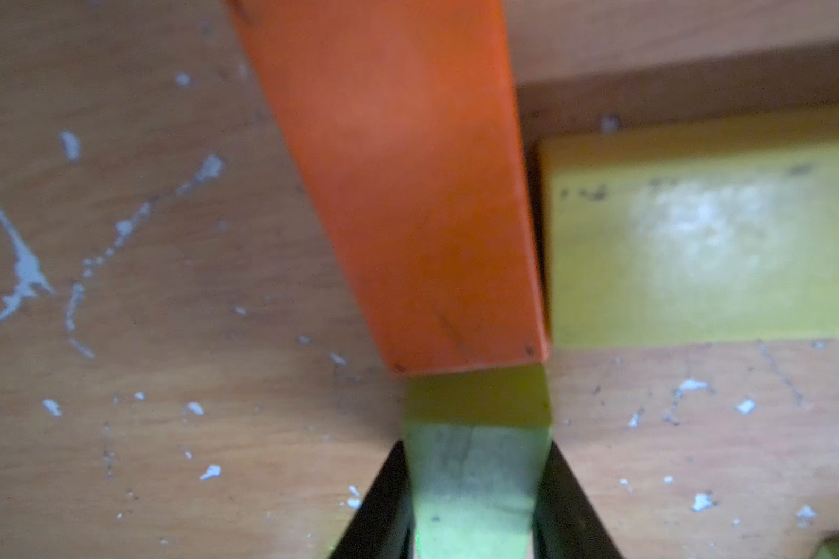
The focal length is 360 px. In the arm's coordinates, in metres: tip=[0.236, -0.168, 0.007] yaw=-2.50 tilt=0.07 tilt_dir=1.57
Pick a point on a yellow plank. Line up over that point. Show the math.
Yellow plank: pixel (783, 223)
Going straight down, the gripper lands at: (469, 457)
Gap right in the picture ≈ 0.043 m
Gap up in the picture ≈ 0.070 m
Picture right, in the arm's axes = (cos(yaw), sin(yaw)) = (cos(-2.50), sin(-2.50)) = (-0.801, -0.598)
Picture up, in the arm's axes = (-sin(yaw), cos(yaw)) = (0.598, -0.801)
Move = gap right × picture right + gap up × picture up = 0.043 × (-0.801, -0.598) + 0.070 × (0.598, -0.801) = (0.007, -0.082) m
Target = tip + move = (0.236, -0.168) + (0.007, -0.082) = (0.243, -0.250) m
Length of the move = √(0.007² + (-0.082)²) = 0.082 m
Lined up before moving (within 0.02 m)? 0.082 ≥ 0.02, so no
